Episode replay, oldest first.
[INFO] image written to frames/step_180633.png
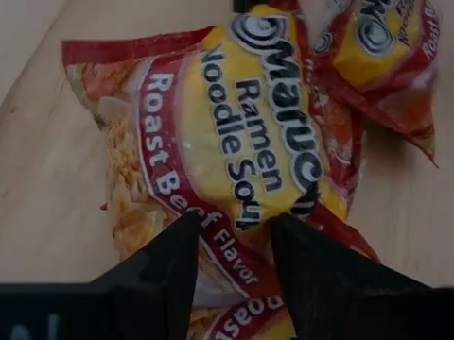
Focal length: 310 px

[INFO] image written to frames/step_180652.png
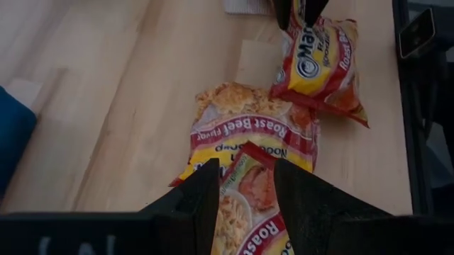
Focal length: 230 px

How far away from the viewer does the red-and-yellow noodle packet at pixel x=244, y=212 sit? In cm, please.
Roughly 18.5 cm.
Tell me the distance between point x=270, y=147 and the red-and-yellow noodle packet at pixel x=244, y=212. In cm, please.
Roughly 6.0 cm.
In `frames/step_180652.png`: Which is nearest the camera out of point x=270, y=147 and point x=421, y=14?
Point x=270, y=147.
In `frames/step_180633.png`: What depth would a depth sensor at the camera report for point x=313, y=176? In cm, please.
Roughly 9.7 cm.
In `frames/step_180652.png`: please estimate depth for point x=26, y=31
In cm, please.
Roughly 29.2 cm.
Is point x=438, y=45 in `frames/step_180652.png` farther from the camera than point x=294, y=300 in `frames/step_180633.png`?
Yes.
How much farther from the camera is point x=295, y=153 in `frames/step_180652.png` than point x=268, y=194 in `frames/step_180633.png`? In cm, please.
11.6 cm.
